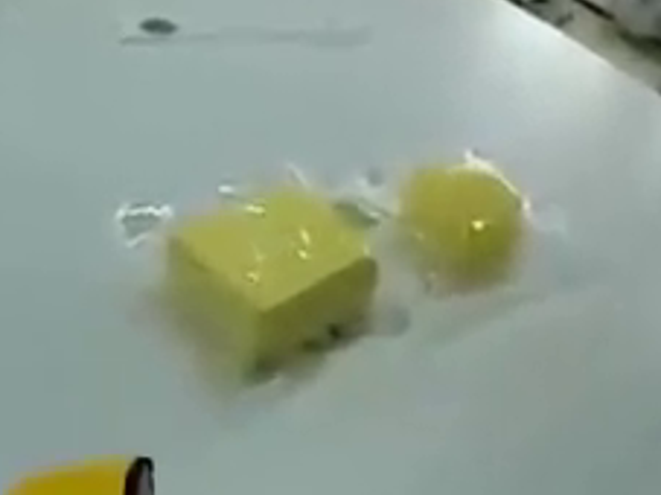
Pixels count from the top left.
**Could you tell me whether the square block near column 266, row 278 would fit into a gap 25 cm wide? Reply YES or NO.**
YES.

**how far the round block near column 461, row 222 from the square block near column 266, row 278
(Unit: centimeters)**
13.9

